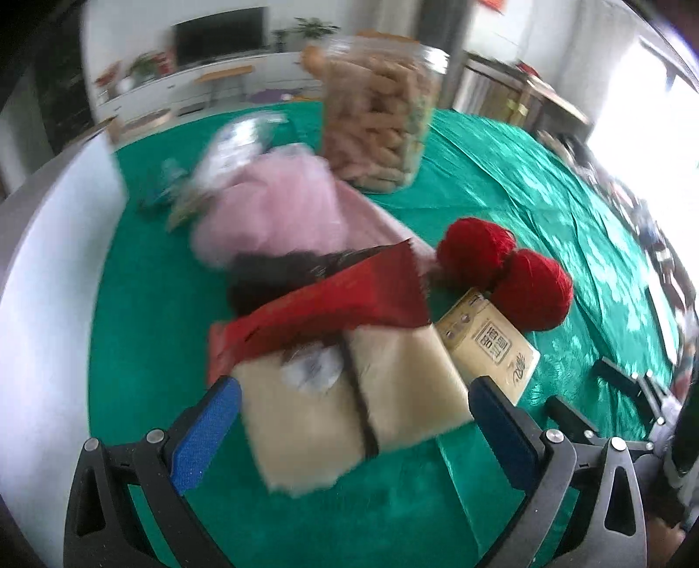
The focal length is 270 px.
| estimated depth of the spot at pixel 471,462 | 13.2cm |
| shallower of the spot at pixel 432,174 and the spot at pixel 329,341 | the spot at pixel 329,341 |
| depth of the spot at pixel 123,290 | 15.9cm |
